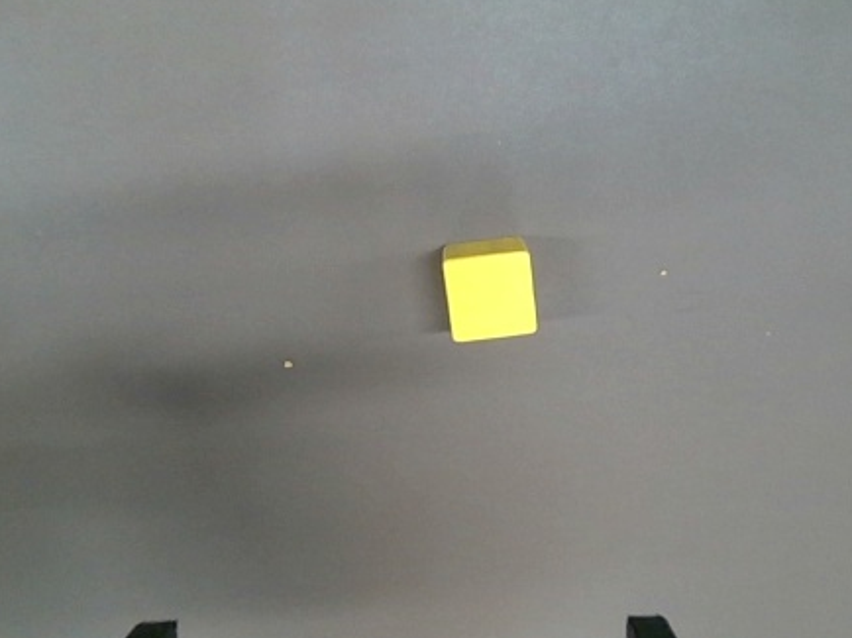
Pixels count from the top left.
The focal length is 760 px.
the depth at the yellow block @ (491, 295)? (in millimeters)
The yellow block @ (491, 295) lies at roughly 436 millimeters from the camera.

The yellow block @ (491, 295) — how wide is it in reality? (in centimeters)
A gripper closing on the yellow block @ (491, 295) needs an opening of about 4.9 centimeters.

